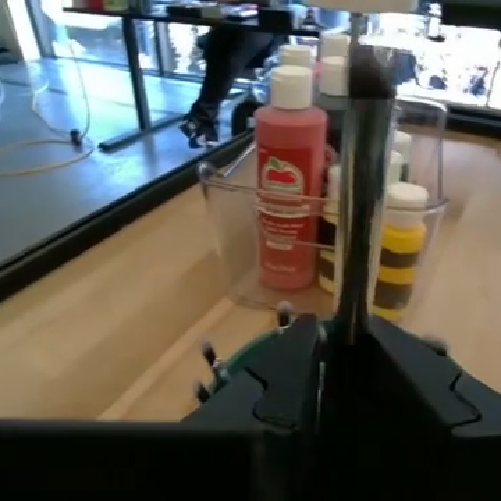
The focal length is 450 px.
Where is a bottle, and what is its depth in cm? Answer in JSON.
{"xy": [288, 120], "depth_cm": 29.2}
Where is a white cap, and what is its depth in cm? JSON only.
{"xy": [292, 77], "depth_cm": 28.4}
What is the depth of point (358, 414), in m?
0.088
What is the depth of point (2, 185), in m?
2.305
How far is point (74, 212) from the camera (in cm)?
210.5
